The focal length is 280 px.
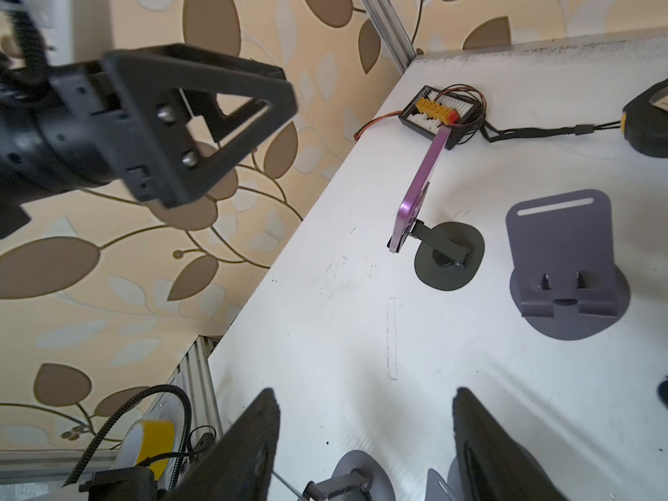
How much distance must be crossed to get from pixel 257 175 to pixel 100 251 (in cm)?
28.0

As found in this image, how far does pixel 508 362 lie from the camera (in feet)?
0.79

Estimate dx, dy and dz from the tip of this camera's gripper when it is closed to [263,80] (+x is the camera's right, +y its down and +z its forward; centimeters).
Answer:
(-4.7, -13.4, 6.0)

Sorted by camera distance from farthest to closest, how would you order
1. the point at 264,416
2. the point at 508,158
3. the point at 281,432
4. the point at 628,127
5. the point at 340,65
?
the point at 340,65 → the point at 281,432 → the point at 508,158 → the point at 628,127 → the point at 264,416

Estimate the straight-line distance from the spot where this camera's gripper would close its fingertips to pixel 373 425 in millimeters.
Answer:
248

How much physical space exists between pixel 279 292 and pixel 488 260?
36.1cm

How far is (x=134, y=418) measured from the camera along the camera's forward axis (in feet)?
2.16

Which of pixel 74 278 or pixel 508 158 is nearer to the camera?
pixel 508 158

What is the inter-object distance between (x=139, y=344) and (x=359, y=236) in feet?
1.60

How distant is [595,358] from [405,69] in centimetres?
62.0

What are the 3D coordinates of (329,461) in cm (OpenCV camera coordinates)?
(-0.3, 22.3, 32.4)

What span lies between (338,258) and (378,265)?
3.28 inches

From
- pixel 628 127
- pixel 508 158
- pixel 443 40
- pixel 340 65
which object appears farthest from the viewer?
pixel 340 65

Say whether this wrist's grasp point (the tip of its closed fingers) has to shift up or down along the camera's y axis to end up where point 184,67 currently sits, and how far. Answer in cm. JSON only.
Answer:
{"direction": "up", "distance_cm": 12.9}

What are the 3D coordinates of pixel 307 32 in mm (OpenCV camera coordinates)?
(-45, -376, 515)

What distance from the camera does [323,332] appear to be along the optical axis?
412 mm

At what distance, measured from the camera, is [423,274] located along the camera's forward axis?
33.4 centimetres

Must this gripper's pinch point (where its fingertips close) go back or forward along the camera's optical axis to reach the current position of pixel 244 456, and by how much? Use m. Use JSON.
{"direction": "back", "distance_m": 0.021}

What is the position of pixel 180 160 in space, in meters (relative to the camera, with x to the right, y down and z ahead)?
(-0.079, -0.044, 0.156)

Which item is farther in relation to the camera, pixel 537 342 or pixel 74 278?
pixel 74 278

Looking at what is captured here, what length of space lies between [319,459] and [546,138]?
1.431 feet

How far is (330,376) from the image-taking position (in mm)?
371

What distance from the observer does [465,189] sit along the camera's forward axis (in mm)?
342

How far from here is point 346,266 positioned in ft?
1.43

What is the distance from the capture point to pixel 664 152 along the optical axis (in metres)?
0.21

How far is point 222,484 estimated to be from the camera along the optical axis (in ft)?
0.21

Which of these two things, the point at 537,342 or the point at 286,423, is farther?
the point at 286,423
